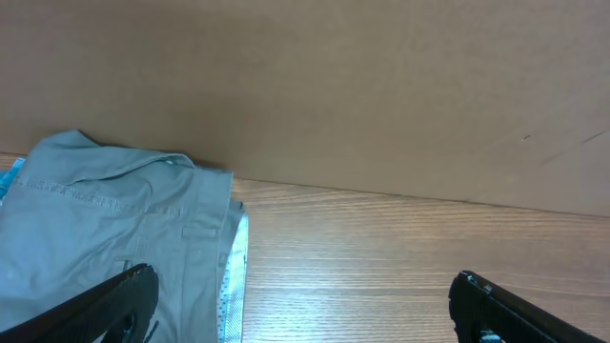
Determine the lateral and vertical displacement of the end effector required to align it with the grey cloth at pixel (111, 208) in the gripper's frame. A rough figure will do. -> 23cm left, 12cm down
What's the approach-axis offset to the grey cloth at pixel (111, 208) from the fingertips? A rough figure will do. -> ~23cm
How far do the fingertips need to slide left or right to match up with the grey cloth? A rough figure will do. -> 23cm left
